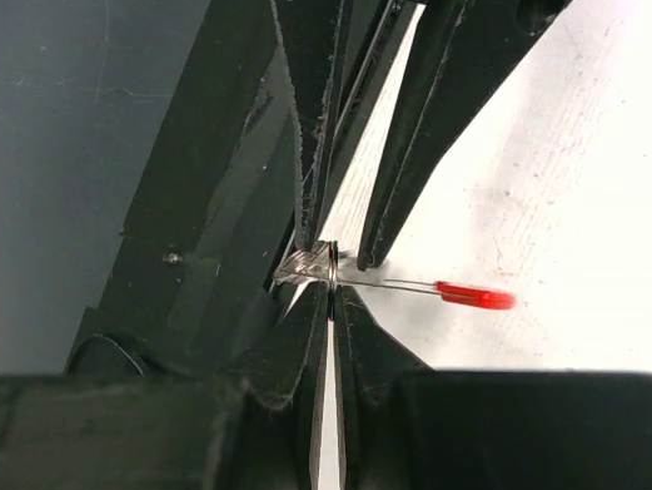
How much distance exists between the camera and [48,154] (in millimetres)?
433

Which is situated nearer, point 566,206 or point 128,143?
point 566,206

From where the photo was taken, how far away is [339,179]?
0.354 m

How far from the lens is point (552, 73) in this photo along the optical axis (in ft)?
1.023

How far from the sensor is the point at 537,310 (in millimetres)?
310

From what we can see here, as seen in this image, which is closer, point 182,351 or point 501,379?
point 501,379

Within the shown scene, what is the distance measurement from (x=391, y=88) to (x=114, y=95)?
0.234 metres

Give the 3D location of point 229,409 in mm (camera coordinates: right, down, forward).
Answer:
(-8, 13, 40)

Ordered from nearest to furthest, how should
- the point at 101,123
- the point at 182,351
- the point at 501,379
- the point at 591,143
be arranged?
1. the point at 501,379
2. the point at 591,143
3. the point at 182,351
4. the point at 101,123

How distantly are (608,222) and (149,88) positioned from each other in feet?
1.165

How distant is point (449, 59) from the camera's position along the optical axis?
0.313 ft

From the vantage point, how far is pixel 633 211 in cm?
29.5

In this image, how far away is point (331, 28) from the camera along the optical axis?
95mm

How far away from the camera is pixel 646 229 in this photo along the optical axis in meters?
0.293

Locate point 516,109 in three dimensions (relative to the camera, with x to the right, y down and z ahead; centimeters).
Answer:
(12.5, -8.9, 31.8)

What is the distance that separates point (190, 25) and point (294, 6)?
1.126 feet

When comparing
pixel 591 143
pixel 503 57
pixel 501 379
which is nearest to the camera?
pixel 501 379

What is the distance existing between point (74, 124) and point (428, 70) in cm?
40.9

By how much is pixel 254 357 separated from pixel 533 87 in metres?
0.297

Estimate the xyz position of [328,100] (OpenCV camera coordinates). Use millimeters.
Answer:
(1, -31, 106)

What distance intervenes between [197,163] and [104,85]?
0.116 m

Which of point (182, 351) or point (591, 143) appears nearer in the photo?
point (591, 143)

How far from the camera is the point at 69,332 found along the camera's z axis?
419 millimetres
